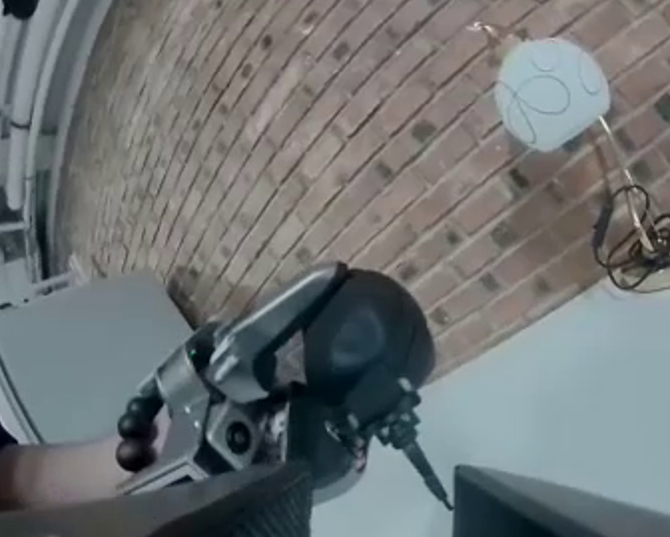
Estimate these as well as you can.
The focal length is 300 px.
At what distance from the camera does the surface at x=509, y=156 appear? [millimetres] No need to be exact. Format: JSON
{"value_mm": 454}
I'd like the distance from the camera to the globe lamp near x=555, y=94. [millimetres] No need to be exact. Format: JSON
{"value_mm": 246}
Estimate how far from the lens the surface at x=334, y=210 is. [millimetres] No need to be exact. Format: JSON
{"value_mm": 641}
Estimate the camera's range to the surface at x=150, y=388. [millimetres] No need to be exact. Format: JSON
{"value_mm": 205}
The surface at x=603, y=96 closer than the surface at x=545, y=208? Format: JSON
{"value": true}
